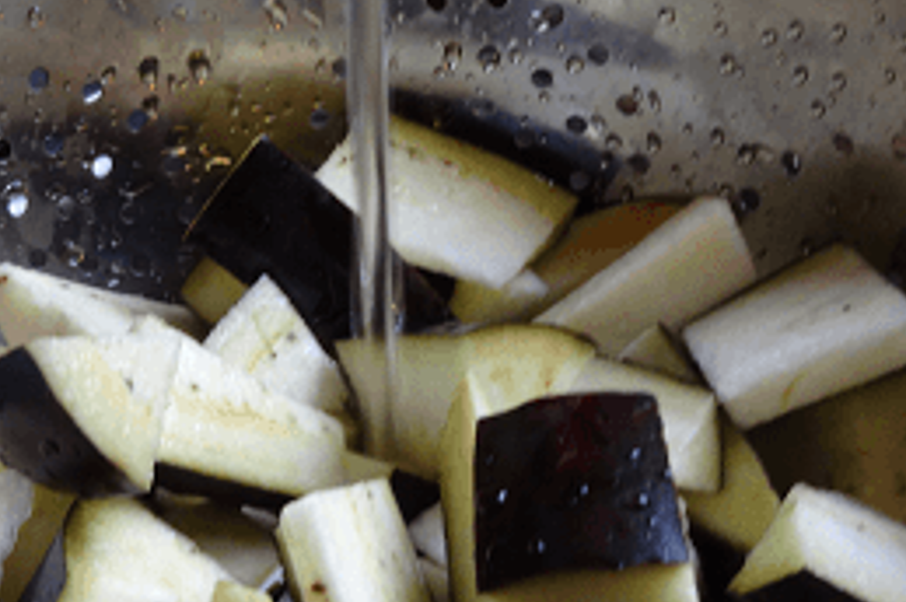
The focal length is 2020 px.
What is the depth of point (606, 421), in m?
0.26
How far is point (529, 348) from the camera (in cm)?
31.1
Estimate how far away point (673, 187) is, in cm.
33.4
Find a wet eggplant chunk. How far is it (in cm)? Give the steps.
Location: (295, 243)
Edges: (222, 187), (421, 327)
Size in pixels = √((421 - 222)² + (327 - 187)²) = 243 px
True size ≈ 3.9 cm
Distance = focal length · true size / size in pixels = 2020 · 3.9 / 243 = 32.4 cm
